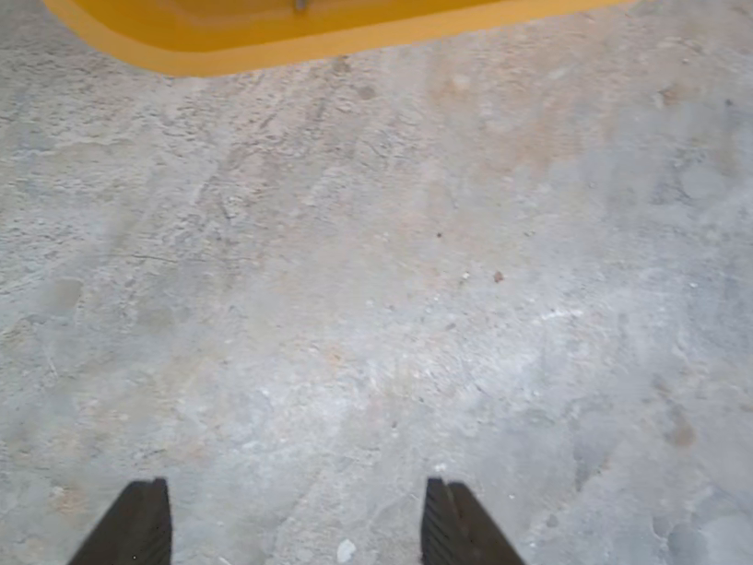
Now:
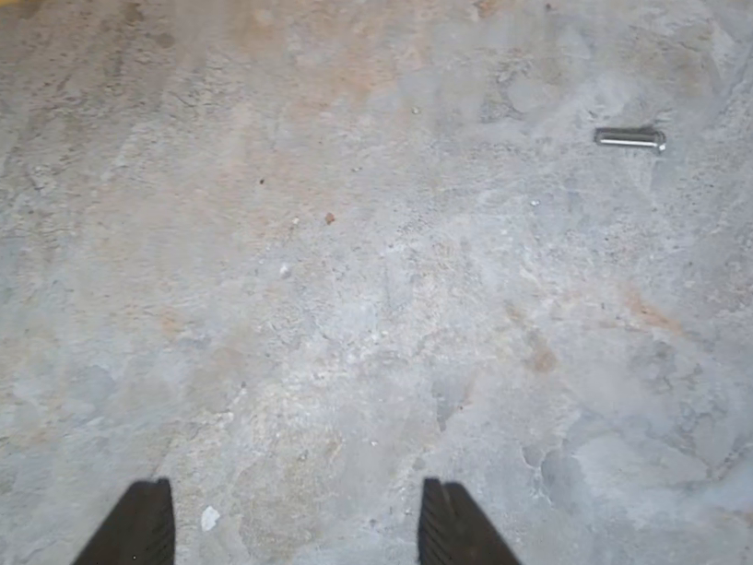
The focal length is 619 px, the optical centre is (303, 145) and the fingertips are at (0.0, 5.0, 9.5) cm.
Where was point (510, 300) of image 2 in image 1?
[658, 375]
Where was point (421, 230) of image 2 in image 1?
[583, 298]
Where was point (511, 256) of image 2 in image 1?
[665, 333]
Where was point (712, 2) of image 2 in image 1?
out of view
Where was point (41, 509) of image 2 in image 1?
[186, 523]
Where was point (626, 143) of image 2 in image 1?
out of view
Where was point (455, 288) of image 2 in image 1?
[608, 356]
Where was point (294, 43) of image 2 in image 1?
[486, 109]
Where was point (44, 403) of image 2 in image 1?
[205, 421]
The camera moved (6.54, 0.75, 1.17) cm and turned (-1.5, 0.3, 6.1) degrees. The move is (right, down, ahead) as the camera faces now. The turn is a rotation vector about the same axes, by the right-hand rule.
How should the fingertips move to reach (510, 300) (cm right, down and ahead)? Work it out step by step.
Same point in image 1: (658, 375)
Lens distortion: small
With the camera's turn undone = (658, 375) rotated by (1.5, -0.3, -6.1) degrees = (672, 318)
Disparity in x = 672 − 510 = 162 px
Pixels from centre = 672 − 303 = 369 px
Depth = (focal length × move right − pixels from centre × move ahead) ÷ disparity = (619 × 6.54 − 369 × 1.17) ÷ 162 = (4048.26 − 431.73) ÷ 162 = 3616.53 ÷ 162 = 22.3 cm
Right of the camera ≈ 7.4 cm
Down from the camera ≈ 5.2 cm
Offset = (right, down, depth) − fingertips = (7.4, 5.2, 22.3) − (0.0, 5.0, 9.5) = (7.4, 0.2, 12.8) cm
Between the fingers? no
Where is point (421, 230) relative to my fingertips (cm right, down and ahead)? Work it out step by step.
Same point in image 1: (583, 298)
Lens distortion: small
With the camera's turn undone = (583, 298) rotated by (1.5, -0.3, -6.1) degrees = (591, 250)
Disparity in x = 591 − 421 = 170 px
Pixels from centre = 591 − 303 = 288 px
Depth = (focal length × move right − pixels from centre × move ahead) ÷ disparity = (619 × 6.54 − 288 × 1.17) ÷ 170 = (4048.26 − 336.96) ÷ 170 = 3711.3 ÷ 170 = 21.8 cm
Right of the camera ≈ 4.1 cm
Down from the camera ≈ 2.8 cm
Offset = (right, down, depth) − fingertips = (4.1, 2.8, 21.8) − (0.0, 5.0, 9.5) = (4.1, -2.2, 12.3) cm
Between the fingers? no
